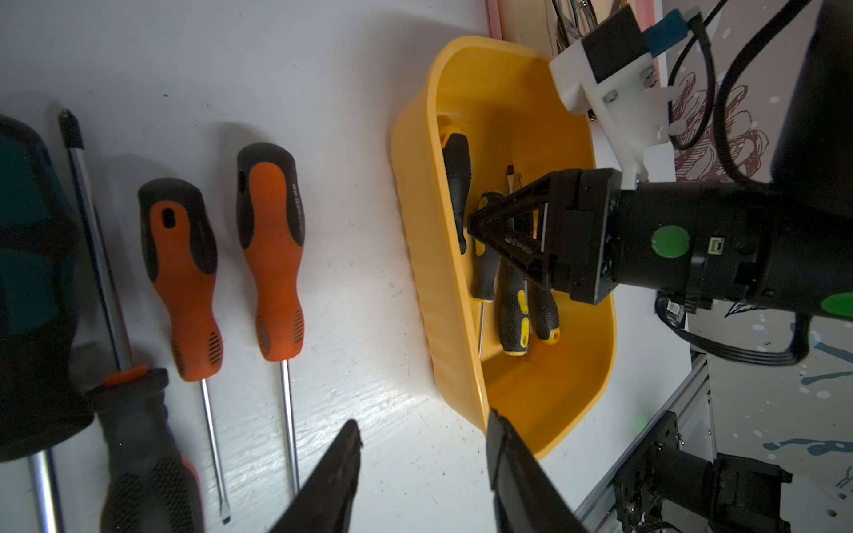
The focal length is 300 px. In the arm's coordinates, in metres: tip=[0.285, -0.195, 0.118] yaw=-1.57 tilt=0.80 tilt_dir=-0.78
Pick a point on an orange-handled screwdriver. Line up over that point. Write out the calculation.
Orange-handled screwdriver: pixel (271, 217)
Spot straight below the gripper: (323, 362)
Error right in the image: about -0.035 m
Error up in the image: about 0.072 m
Image right, in the arm's axes = (cos(yaw), sin(yaw)) = (cos(-1.57), sin(-1.57)) = (0.001, -1.000)
Image up, in the arm's axes = (-sin(yaw), cos(yaw)) = (1.000, 0.001)
Move = error right * image right + error up * image up = -0.035 * (0.001, -1.000) + 0.072 * (1.000, 0.001) = (0.072, 0.035) m
New position = tip + move = (0.285, -0.195) + (0.072, 0.035) = (0.357, -0.160) m
Length of the move = sqrt(0.072^2 + 0.035^2) = 0.080 m
Lined up to begin with (within 0.02 m)? 0.080 >= 0.02, so no
